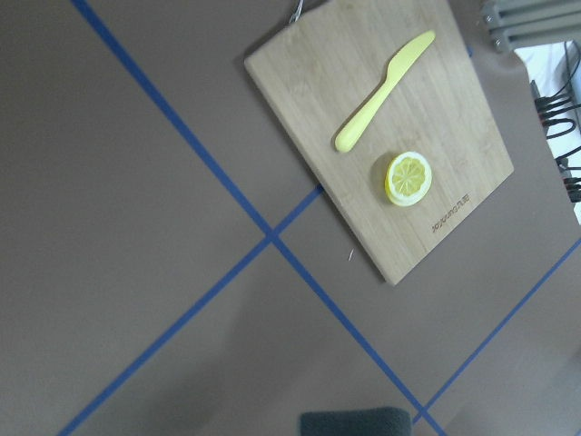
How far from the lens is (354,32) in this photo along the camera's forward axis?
0.45 m

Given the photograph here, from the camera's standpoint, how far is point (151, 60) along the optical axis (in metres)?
0.39

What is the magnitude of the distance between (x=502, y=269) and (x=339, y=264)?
0.954 feet

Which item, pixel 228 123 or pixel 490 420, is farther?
pixel 490 420

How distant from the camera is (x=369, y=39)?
1.506 ft

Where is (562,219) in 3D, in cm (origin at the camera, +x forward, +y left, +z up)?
(67.7, -43.6, 0.2)

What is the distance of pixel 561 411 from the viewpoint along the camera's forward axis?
0.81 m

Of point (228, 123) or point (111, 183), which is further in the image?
point (228, 123)

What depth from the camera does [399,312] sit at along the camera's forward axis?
0.59 meters

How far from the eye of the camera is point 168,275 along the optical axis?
448 millimetres

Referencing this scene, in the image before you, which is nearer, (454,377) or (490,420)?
(454,377)

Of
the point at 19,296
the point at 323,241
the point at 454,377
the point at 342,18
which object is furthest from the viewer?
the point at 454,377

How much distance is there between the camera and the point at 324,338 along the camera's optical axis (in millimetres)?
547

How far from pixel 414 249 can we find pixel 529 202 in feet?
0.74

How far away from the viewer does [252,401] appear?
20.71 inches

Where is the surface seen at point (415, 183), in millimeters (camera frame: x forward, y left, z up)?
(505, -148, 44)

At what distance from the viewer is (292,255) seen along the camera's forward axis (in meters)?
0.50

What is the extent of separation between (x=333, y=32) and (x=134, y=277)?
1.075 ft

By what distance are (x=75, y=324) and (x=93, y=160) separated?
166mm

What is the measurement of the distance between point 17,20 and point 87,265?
0.22m

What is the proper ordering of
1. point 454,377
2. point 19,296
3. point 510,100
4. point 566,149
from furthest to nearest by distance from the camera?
point 566,149, point 454,377, point 510,100, point 19,296

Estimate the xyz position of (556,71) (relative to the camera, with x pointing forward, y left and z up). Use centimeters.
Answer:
(70.3, -44.5, 25.0)

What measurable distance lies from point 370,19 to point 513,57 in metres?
0.23
